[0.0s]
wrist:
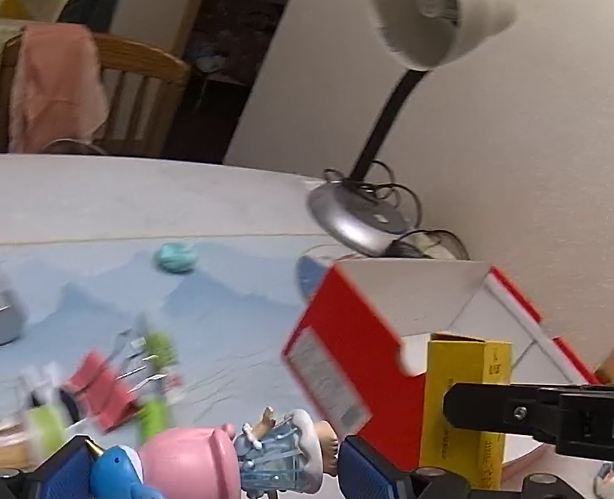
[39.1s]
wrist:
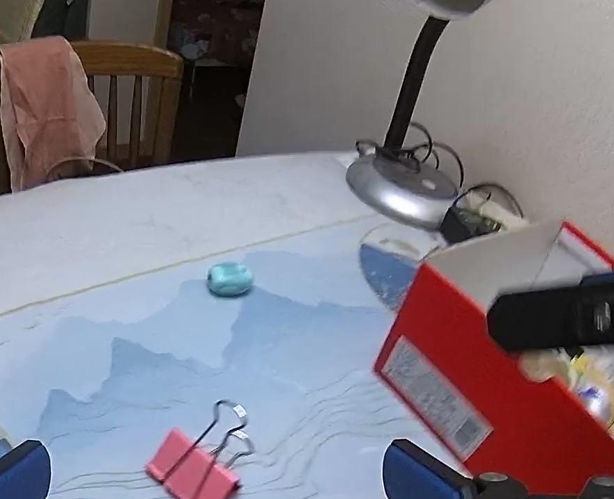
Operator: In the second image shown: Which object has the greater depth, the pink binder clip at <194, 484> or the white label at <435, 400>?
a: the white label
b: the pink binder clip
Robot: a
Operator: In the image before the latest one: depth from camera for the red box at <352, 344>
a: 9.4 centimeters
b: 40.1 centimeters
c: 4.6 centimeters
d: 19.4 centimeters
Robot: b
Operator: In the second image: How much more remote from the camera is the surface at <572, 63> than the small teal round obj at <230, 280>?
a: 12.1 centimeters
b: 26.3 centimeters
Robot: b
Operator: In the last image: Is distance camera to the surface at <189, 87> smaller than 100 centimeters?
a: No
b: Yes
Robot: a
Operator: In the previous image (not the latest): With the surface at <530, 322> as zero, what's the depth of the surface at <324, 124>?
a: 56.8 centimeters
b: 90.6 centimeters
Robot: a
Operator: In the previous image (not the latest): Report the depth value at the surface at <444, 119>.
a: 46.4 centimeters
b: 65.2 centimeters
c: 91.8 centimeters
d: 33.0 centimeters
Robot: c
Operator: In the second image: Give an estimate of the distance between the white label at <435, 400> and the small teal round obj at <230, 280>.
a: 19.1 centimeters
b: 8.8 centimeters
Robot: a
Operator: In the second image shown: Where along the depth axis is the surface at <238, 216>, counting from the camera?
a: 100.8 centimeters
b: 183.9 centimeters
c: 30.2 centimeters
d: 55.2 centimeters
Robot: d
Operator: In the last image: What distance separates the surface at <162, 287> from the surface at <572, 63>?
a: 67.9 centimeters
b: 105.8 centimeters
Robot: a
